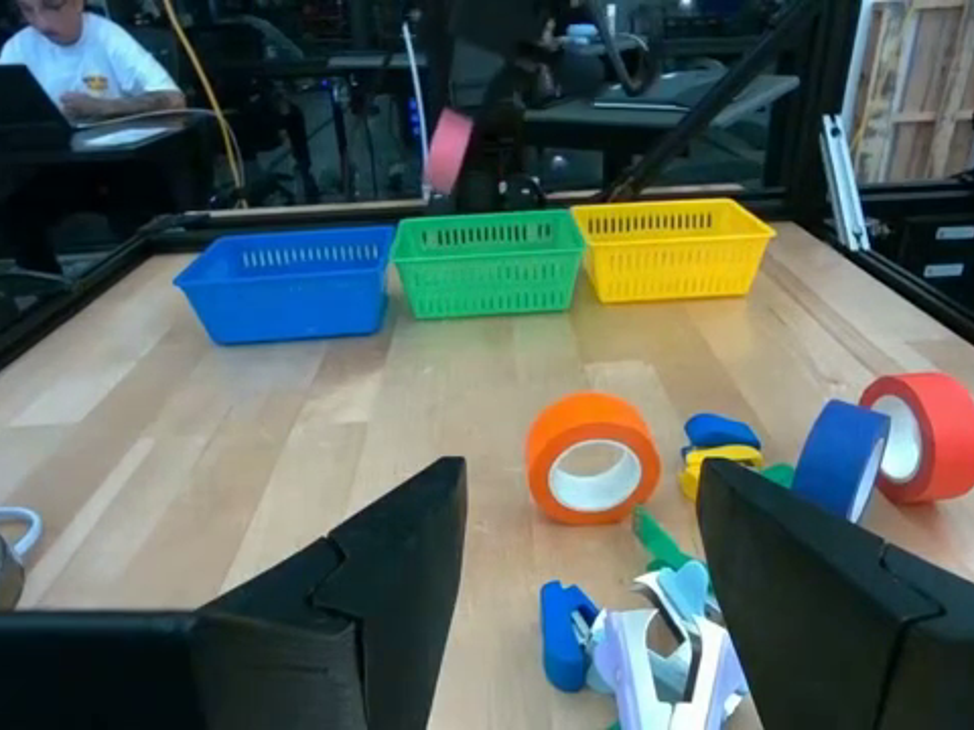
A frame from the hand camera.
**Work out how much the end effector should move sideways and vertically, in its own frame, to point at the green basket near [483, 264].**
Left by 4cm, down by 4cm.

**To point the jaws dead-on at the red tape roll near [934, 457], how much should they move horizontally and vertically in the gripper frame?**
Right by 18cm, down by 8cm.

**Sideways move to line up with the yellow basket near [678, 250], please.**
Right by 11cm.

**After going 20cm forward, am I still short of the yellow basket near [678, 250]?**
Yes.

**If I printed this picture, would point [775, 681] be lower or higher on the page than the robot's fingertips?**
Lower.

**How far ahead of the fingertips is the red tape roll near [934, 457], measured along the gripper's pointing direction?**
17cm.

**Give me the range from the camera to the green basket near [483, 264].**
50cm.

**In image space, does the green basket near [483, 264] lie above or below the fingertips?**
Above.

